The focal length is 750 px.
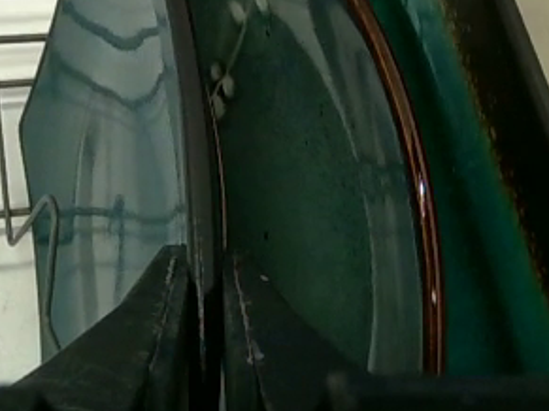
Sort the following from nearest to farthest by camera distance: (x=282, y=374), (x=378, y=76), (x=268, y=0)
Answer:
(x=282, y=374), (x=378, y=76), (x=268, y=0)

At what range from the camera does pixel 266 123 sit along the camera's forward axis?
19.0 cm

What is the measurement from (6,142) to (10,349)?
0.096 metres

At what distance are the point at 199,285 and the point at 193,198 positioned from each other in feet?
0.048

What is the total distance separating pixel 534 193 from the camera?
0.490 ft

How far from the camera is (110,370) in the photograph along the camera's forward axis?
0.277ft

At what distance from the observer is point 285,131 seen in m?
0.185

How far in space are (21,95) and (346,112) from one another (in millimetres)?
229

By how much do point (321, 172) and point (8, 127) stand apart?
214 millimetres

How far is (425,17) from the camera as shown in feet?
0.572

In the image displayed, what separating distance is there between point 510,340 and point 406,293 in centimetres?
2.8

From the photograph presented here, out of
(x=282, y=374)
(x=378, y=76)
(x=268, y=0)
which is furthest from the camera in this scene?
(x=268, y=0)

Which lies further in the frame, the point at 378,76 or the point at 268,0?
the point at 268,0

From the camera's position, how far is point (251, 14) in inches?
7.39

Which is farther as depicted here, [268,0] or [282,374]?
[268,0]

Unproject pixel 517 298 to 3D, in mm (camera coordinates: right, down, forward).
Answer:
(49, 19, 158)

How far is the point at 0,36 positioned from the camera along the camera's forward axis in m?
0.344

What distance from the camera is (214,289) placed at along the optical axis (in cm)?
12.3

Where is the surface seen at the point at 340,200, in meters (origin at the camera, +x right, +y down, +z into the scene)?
(0.015, -0.001, 0.171)

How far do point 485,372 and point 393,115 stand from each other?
0.061 m

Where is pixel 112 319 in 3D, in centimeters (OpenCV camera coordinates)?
(-2.3, 1.6, 10.3)

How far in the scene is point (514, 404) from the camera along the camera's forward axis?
0.035m

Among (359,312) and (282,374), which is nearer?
(282,374)
